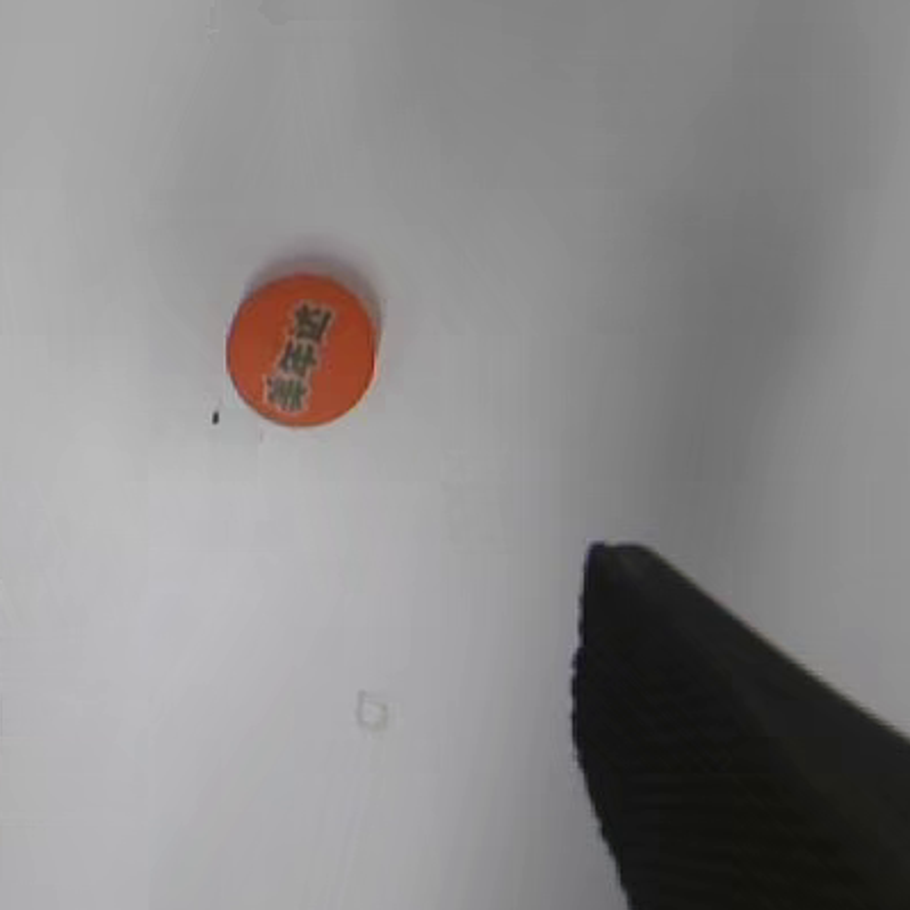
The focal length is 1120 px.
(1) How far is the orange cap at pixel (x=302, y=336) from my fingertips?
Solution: 91 millimetres.
